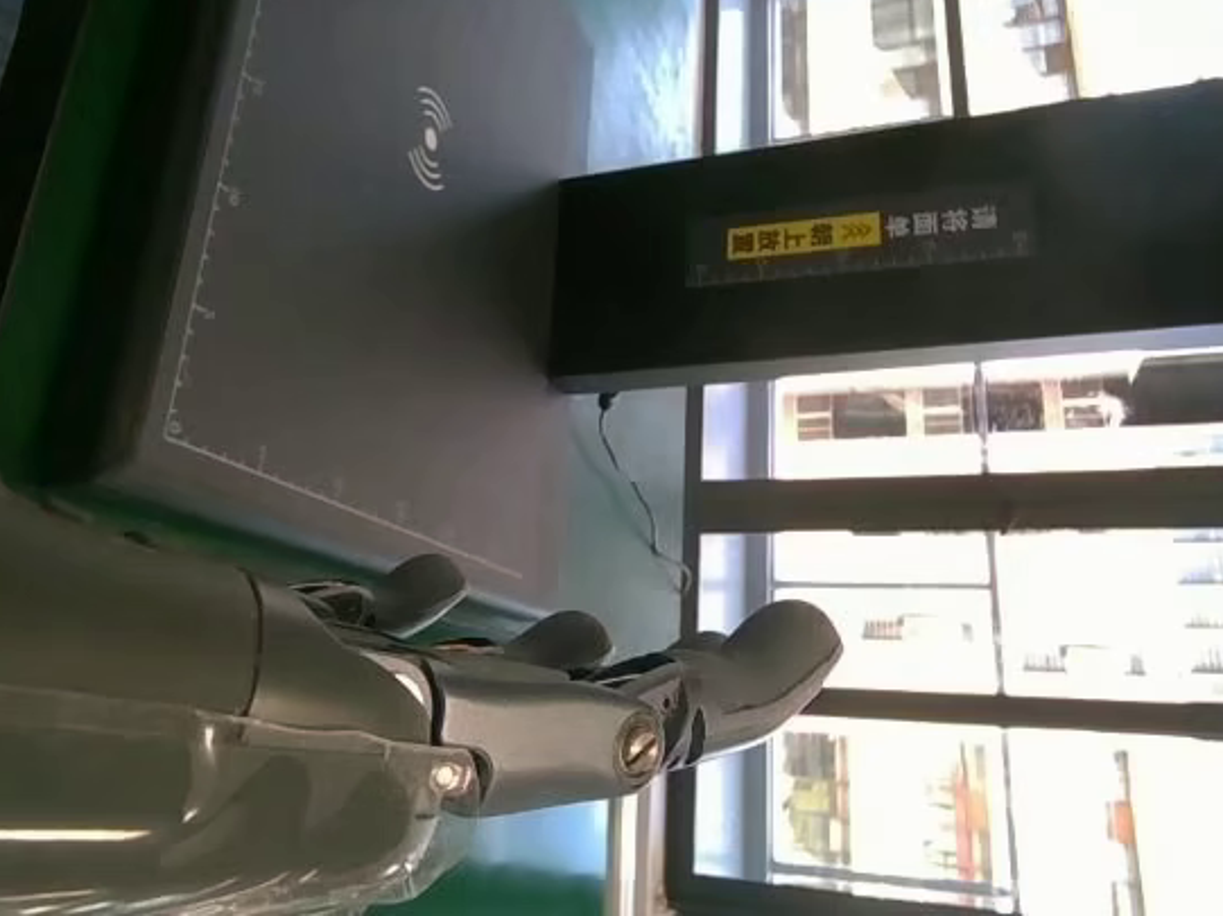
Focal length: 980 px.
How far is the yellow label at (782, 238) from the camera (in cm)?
57.2
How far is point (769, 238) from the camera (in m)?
0.587
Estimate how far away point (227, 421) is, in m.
0.340
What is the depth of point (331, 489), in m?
0.394
